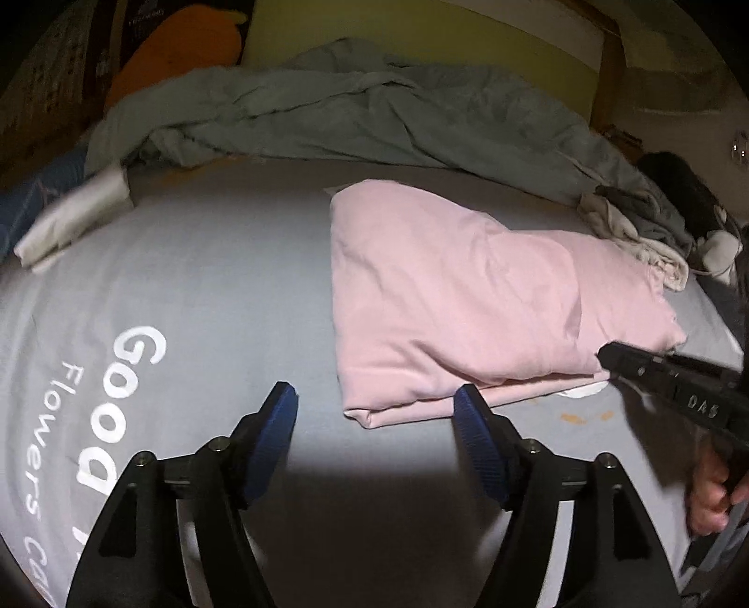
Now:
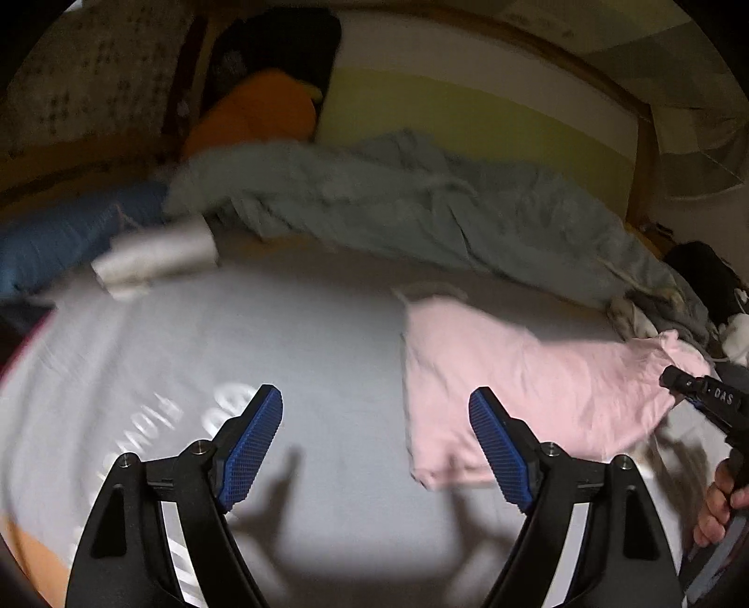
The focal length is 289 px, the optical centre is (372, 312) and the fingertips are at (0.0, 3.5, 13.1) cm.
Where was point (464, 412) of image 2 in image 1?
[409, 321]
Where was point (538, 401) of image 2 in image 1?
[512, 298]
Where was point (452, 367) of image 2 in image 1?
[388, 257]
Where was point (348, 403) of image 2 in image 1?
[260, 323]
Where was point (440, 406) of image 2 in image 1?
[375, 311]
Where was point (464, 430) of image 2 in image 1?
[410, 346]
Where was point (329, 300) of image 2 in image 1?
[249, 210]
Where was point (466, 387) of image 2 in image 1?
[410, 282]
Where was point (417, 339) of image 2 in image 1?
[343, 228]
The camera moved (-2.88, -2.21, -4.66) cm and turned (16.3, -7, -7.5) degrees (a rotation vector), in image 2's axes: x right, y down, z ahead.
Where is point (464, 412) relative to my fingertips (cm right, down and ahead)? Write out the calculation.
In image 1: (409, 321)
Lens distortion: too large to triangulate
Depth by eye ~ 18.2 cm
Right of the camera ~ 6.3 cm
Down from the camera ~ 6.8 cm
Offset = (right, down, depth) - fingertips = (6.3, 6.8, 18.2) - (0.0, 3.5, 13.1) = (6.3, 3.3, 5.1) cm
Would closing now pinch that exact spot? no
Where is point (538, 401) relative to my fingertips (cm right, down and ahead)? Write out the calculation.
In image 1: (512, 298)
Lens distortion: too large to triangulate
Depth by eye ~ 18.8 cm
Right of the camera ~ 12.7 cm
Down from the camera ~ 6.9 cm
Offset = (right, down, depth) - fingertips = (12.7, 6.9, 18.8) - (0.0, 3.5, 13.1) = (12.7, 3.4, 5.7) cm
Would closing now pinch that exact spot? no
